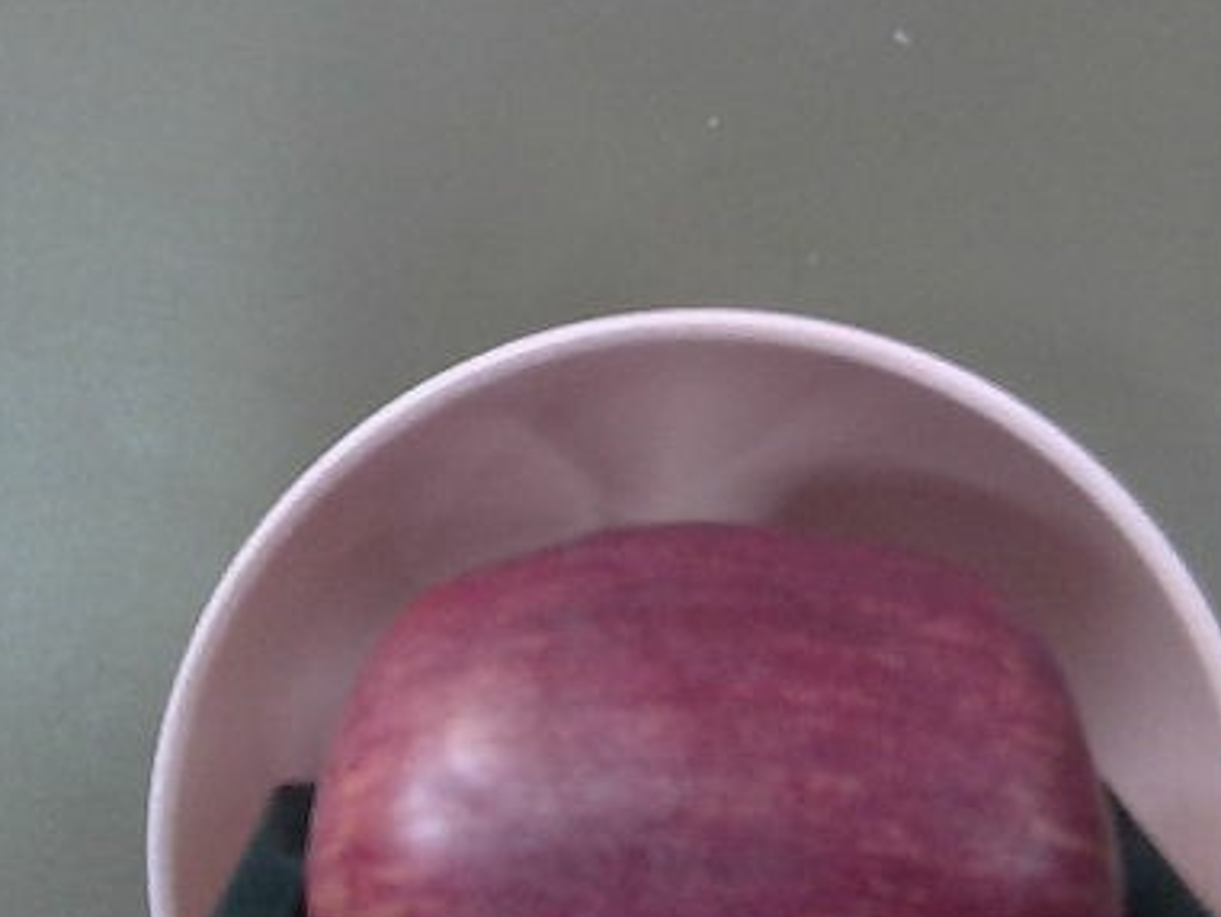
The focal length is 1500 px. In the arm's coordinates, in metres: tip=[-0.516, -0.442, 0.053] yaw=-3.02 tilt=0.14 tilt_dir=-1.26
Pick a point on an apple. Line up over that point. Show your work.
Apple: pixel (716, 902)
Where the gripper would land: (682, 858)
Error right in the image ≈ 0.002 m
Error up in the image ≈ 0.008 m (measured parallel to the ground, though from here the point appears below the landing spot)
Image right, in the arm's axes = (cos(yaw), sin(yaw)) = (cos(-3.02), sin(-3.02)) = (-0.993, -0.121)
Image up, in the arm's axes = (-sin(yaw), cos(yaw)) = (0.121, -0.993)
Move = error right × image right + error up × image up = 0.002 × (-0.993, -0.121) + 0.008 × (0.121, -0.993) = (-0.001, -0.008) m
New position = tip + move = (-0.516, -0.442) + (-0.001, -0.008) = (-0.517, -0.450) m
Length of the move = √((-0.001)² + (-0.008)²) = 0.008 m
Lined up before the move (within 0.02 m)? 0.008 < 0.02, so yes
